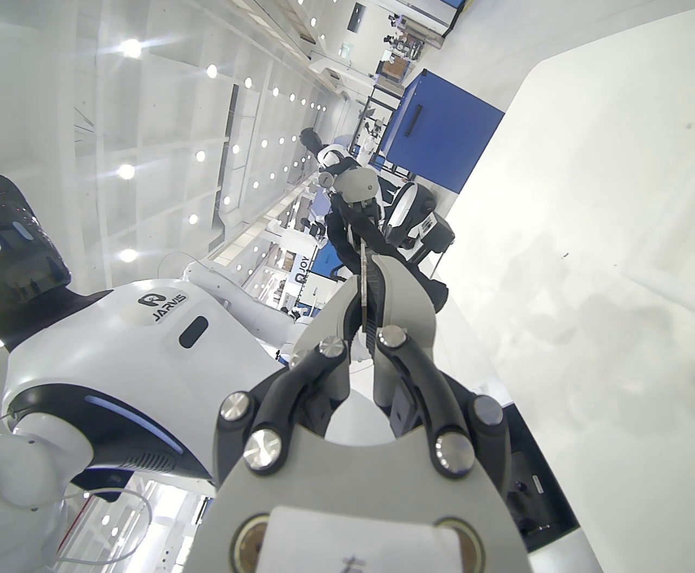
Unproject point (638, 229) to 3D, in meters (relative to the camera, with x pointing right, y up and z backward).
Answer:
(0.347, 0.049, -0.298)

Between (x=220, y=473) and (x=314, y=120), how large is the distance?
772.8cm

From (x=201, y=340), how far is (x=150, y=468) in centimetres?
20.0

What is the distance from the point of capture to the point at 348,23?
5.67 m

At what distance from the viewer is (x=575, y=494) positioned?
0.836 ft

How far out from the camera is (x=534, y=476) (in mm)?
596

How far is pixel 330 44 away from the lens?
6.01 meters

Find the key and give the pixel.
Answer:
(363, 268)

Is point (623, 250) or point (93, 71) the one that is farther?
point (93, 71)

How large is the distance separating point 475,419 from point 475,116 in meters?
1.38

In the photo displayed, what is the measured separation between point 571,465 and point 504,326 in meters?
0.21

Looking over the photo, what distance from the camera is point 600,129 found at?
0.40 metres

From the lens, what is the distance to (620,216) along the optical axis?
0.33m

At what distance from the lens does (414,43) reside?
4.76 meters

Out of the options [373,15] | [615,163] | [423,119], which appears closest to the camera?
[615,163]

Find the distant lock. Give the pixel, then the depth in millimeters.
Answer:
[326,178], 342 millimeters

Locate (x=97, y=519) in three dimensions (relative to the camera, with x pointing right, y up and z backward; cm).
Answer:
(-332.3, -323.0, -280.8)

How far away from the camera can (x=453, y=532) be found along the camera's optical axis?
4.4 cm

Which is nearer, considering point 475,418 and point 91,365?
point 475,418
